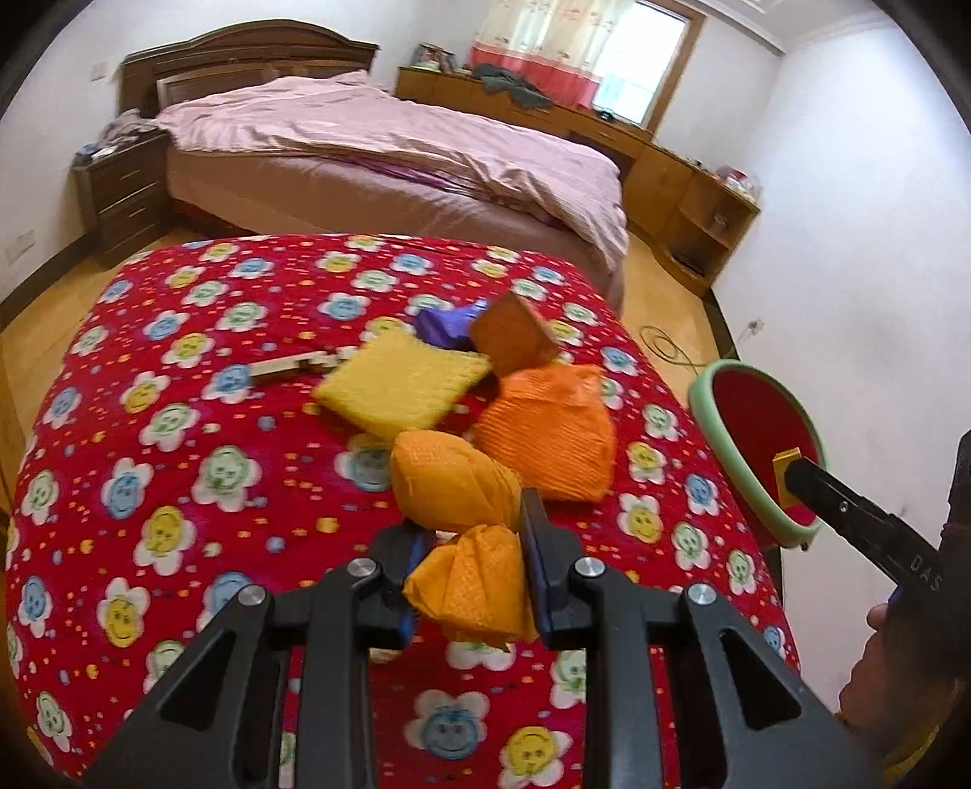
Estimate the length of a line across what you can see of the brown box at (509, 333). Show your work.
Real size: about 5.2 cm
Endpoints: (488, 305), (534, 367)
Size in pixels = sqrt((534 - 488)^2 + (367 - 305)^2) = 77 px
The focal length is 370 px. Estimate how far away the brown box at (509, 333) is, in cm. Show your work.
Distance = focal length * real size / size in pixels = 370 * 5.2 / 77 = 25.0 cm
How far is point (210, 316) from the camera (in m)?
0.238
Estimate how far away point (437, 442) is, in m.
0.100
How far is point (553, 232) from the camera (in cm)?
82.6
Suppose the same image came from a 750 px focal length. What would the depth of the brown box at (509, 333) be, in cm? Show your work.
Distance = focal length * real size / size in pixels = 750 * 5.2 / 77 = 50.6 cm
